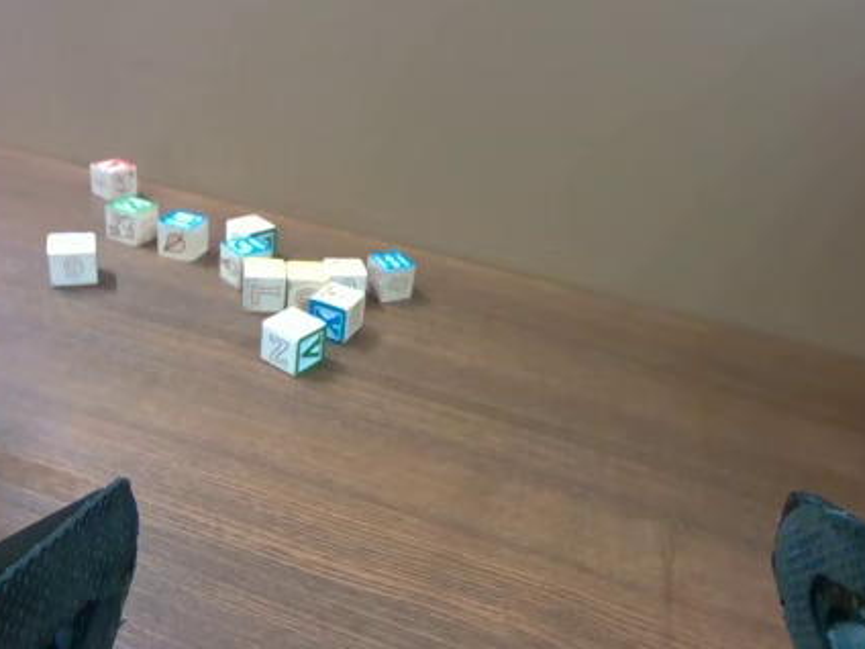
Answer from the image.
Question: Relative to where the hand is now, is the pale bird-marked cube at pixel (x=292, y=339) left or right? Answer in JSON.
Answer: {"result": "left"}

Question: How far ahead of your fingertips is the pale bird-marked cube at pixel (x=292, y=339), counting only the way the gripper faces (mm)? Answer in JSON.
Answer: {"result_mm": 293}

